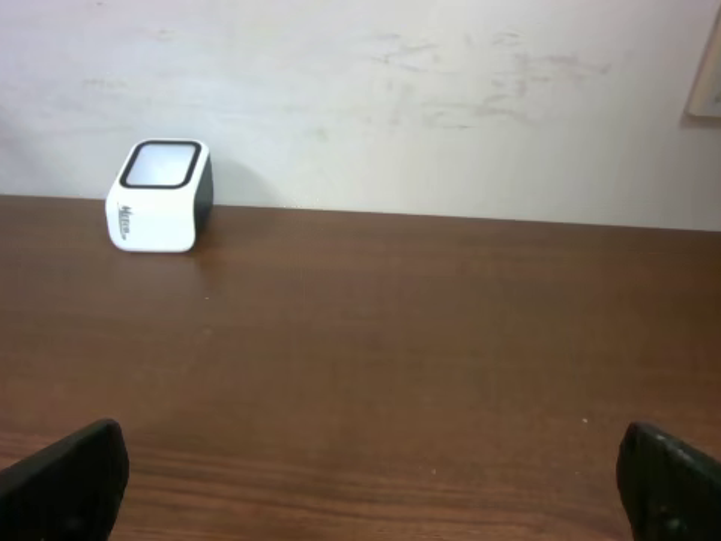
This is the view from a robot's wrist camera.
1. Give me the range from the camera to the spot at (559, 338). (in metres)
Approximately 0.409 m
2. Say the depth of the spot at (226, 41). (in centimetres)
Approximately 54.5 cm
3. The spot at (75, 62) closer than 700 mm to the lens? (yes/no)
Yes
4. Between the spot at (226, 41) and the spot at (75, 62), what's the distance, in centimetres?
Approximately 18.3 cm
